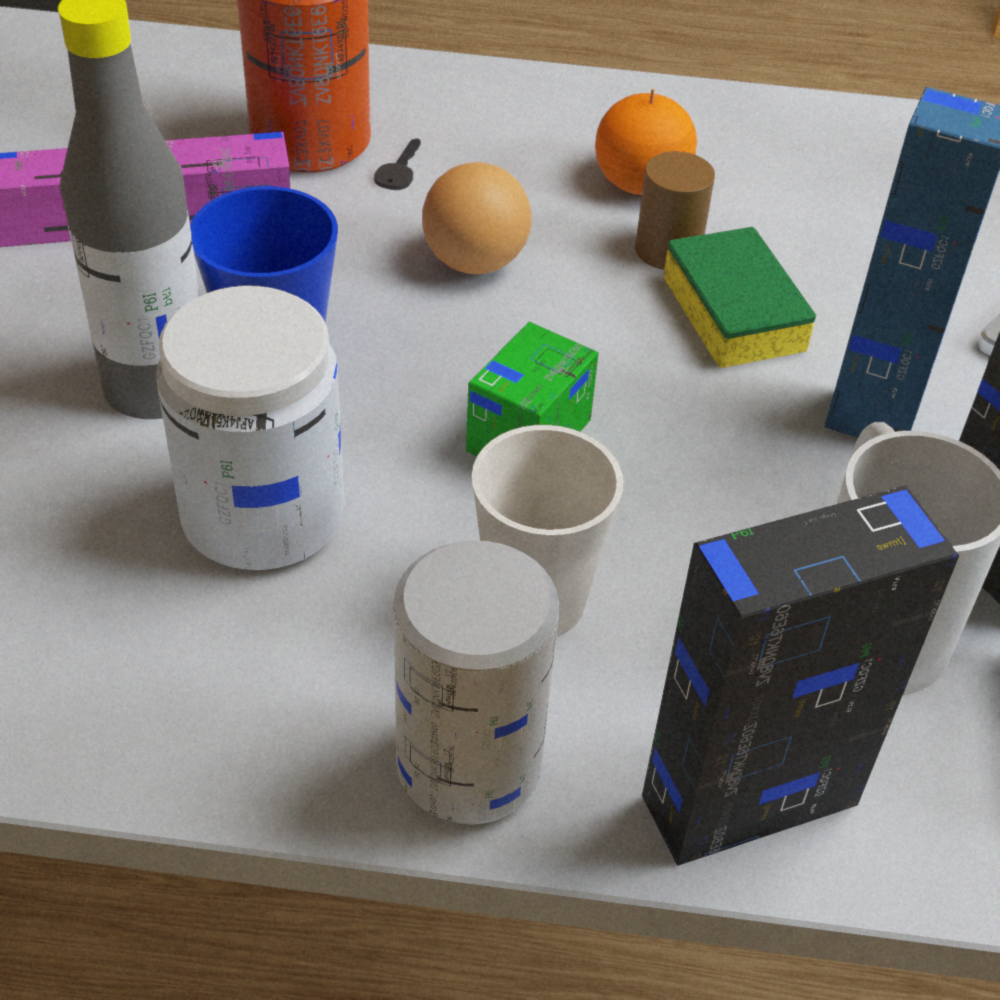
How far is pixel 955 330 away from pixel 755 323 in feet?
0.454

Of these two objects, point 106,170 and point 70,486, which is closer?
point 106,170

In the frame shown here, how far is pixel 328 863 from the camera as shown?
25.61 inches

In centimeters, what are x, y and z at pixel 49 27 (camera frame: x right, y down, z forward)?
(-33.1, -34.7, 110.2)

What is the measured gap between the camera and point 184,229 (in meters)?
0.763

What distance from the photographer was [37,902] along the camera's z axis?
5.168 feet

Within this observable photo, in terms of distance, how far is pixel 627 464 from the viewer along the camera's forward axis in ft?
2.693

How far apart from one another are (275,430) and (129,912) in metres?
1.040

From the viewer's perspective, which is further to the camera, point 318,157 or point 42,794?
point 318,157

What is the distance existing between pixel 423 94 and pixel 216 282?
1.064 ft

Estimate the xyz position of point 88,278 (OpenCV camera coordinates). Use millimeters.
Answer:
(-210, -113, 766)

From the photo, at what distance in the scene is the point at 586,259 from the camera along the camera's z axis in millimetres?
942

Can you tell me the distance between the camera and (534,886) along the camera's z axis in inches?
25.43

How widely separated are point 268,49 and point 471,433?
0.972 feet

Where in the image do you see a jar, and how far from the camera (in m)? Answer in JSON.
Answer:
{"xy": [252, 426], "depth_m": 0.681}

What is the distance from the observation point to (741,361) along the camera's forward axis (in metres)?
0.876

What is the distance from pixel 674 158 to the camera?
917mm

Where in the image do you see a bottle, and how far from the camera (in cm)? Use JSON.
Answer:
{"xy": [122, 208], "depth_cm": 72.7}

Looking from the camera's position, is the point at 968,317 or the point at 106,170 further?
the point at 968,317
